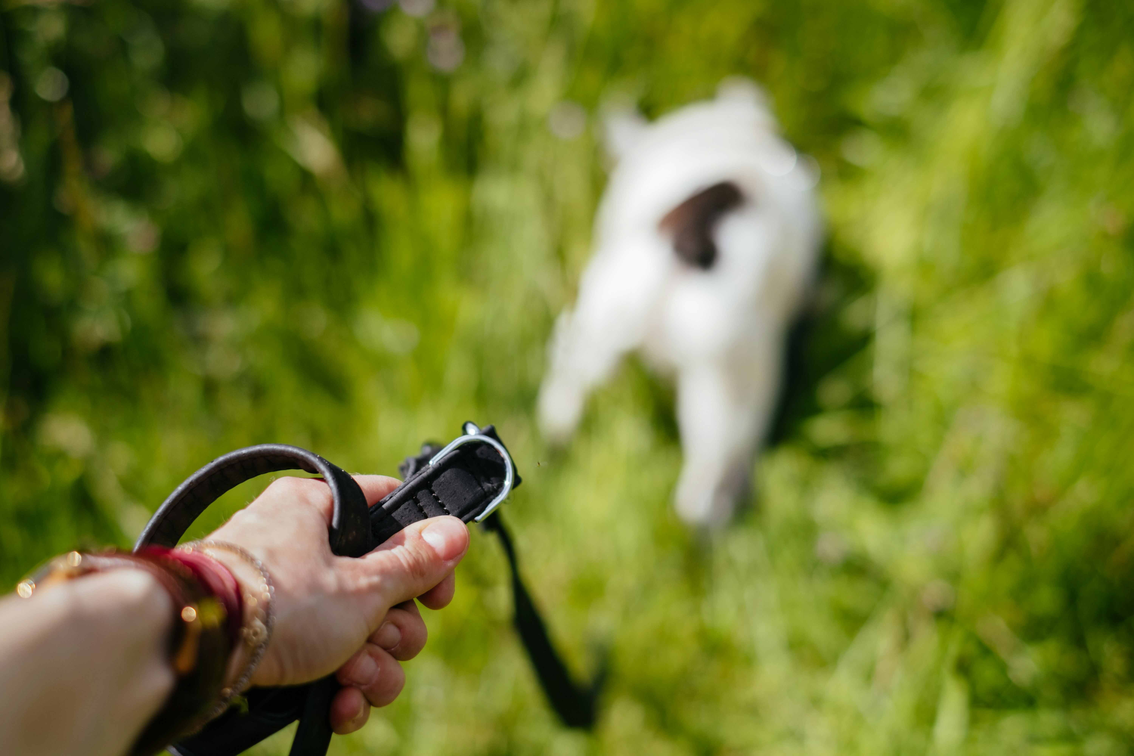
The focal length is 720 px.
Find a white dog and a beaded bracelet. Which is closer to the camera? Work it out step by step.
White dog: pixel (695, 282), depth ≈ 67.3 cm
Beaded bracelet: pixel (251, 625), depth ≈ 27.8 cm
Compare the depths: 27.8 < 67.3
Answer: beaded bracelet
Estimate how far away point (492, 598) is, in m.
0.678
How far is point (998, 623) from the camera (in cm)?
62.1
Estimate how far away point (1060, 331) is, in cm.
69.2
